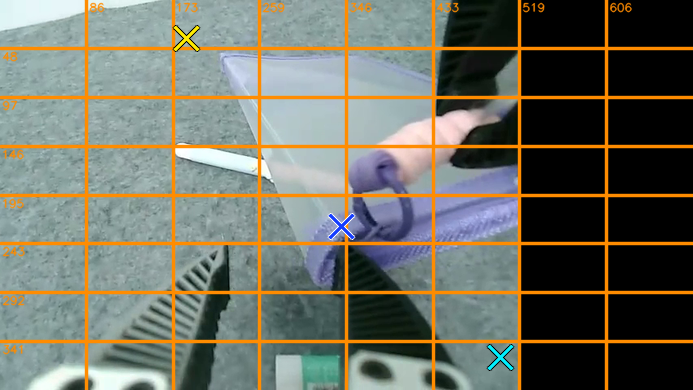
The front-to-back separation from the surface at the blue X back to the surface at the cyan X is 6.0 cm.
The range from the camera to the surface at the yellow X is 35.2 cm.
